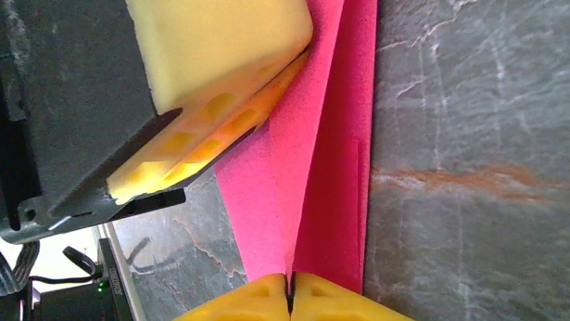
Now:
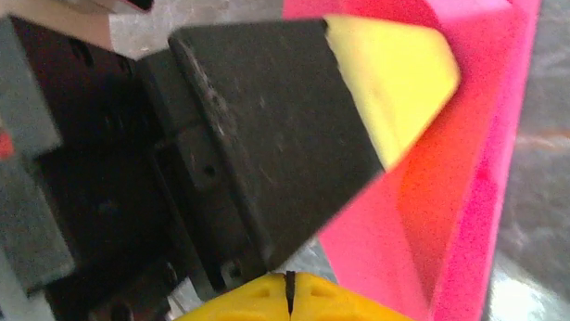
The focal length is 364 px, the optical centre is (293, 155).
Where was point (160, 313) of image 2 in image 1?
moved
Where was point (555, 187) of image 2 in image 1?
[407, 236]
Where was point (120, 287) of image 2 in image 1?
out of view
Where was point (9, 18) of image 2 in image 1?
out of view
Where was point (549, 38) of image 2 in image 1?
[401, 65]
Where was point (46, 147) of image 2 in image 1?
out of view
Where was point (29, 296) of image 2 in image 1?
out of view
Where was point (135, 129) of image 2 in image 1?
out of view
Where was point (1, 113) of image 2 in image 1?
out of view
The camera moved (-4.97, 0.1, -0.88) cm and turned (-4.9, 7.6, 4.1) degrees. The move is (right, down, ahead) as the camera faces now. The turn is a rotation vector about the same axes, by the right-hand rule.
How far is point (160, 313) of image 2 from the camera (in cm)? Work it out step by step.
Same point in image 1: it moved, so can't triangulate
Depth by eye ≈ 8.4 cm
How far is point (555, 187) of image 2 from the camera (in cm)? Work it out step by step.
Same point in image 1: (407, 236)
Lens distortion: small
With the camera's turn undone = (407, 236) rotated by (4.9, -7.6, -4.1) degrees = (359, 196)
Shift in x = 359 − 555 = -196 px
Pixels from centre = 359 − 293 = 66 px
Depth = (focal length × move right − pixels from centre × move ahead) ÷ shift = (364 × (-4.97) − 66 × (-0.88)) ÷ (-196) = (-1809.08 − (-58.08)) ÷ (-196) = -1751 ÷ (-196) = 8.9 cm
